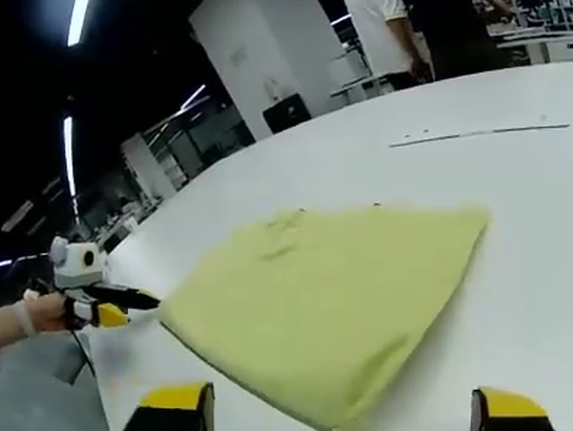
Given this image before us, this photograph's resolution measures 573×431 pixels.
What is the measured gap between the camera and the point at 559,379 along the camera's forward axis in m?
0.079

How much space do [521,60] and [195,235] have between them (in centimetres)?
480.2

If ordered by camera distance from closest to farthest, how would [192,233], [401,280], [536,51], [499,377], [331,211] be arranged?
[499,377]
[401,280]
[331,211]
[192,233]
[536,51]

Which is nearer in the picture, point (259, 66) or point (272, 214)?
point (272, 214)

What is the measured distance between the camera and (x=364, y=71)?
94.22 inches

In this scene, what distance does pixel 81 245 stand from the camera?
380mm

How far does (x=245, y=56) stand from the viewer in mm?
2821

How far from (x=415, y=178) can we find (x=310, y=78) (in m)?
2.730

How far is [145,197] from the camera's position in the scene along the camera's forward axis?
17.446 feet

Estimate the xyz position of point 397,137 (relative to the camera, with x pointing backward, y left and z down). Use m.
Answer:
(-0.508, -0.197, -0.147)

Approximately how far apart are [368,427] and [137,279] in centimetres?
63.7

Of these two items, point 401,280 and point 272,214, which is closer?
point 401,280

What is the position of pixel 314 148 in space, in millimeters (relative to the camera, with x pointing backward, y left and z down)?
(-757, -70, -173)

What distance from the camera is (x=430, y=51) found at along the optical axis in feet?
4.064

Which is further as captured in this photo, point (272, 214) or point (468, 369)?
point (272, 214)

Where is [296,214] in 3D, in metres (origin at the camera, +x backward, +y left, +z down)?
(-0.400, -0.013, -0.002)

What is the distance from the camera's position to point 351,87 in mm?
2414

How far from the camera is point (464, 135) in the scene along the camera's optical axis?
37.5cm

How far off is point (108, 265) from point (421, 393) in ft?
3.709

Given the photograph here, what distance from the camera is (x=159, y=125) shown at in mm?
5405

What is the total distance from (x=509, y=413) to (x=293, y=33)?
3216 mm

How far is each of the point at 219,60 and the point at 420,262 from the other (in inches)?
138.05

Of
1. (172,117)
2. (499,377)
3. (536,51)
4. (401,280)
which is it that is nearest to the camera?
(499,377)
